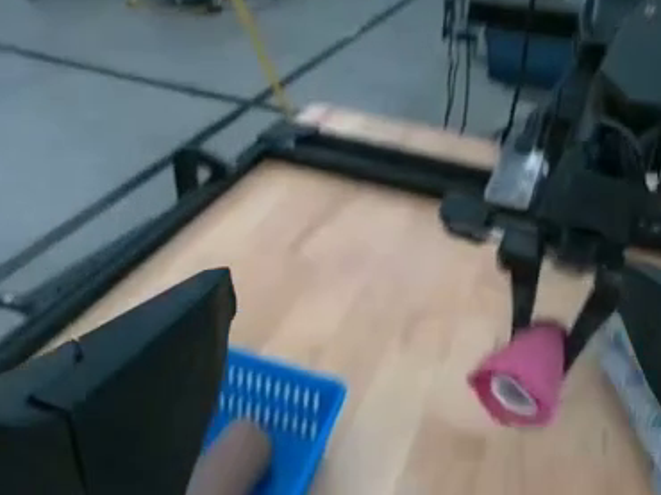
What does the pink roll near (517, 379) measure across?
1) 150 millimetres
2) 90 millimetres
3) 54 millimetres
3) 54 millimetres
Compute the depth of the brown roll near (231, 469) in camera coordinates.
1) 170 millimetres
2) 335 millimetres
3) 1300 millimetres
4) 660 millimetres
2) 335 millimetres
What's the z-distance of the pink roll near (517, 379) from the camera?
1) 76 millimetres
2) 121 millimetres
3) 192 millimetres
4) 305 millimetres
4) 305 millimetres
